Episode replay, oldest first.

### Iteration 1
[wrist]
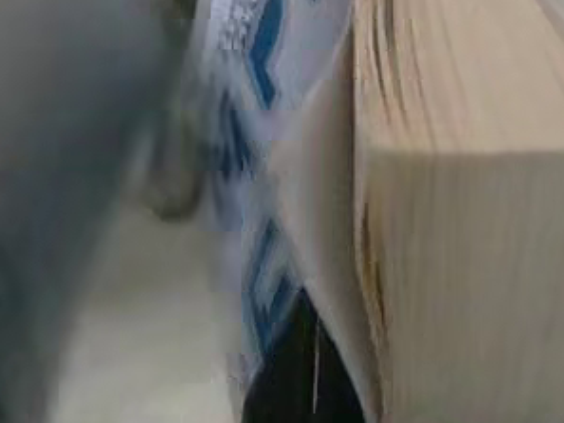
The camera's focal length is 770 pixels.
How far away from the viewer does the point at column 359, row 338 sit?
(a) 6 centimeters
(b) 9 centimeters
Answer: (a) 6 centimeters

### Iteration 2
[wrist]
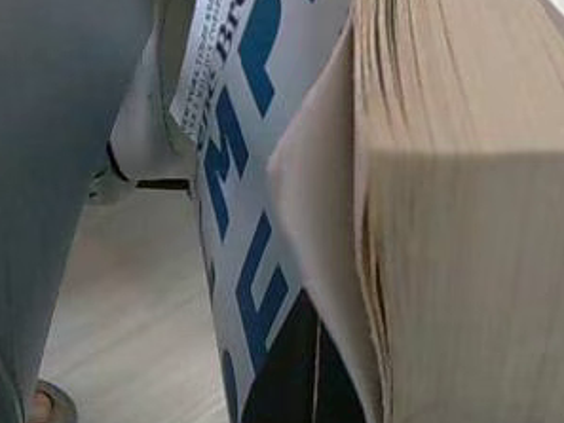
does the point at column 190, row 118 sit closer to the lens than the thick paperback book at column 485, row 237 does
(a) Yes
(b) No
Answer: (b) No
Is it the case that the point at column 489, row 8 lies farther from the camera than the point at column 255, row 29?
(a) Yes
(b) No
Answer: (b) No
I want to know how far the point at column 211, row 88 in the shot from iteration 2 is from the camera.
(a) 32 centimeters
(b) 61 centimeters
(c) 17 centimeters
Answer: (c) 17 centimeters
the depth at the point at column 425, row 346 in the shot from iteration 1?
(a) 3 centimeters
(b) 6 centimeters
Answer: (b) 6 centimeters
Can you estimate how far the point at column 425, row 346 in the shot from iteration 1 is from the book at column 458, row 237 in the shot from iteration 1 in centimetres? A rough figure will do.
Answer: 1 centimeter
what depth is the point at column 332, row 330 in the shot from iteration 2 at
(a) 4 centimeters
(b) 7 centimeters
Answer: (b) 7 centimeters
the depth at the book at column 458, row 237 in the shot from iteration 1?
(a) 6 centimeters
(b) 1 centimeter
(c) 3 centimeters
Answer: (a) 6 centimeters
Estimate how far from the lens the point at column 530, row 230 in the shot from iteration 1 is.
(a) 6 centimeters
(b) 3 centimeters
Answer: (a) 6 centimeters
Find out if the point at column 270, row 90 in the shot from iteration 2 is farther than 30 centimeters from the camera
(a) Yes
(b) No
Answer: (b) No
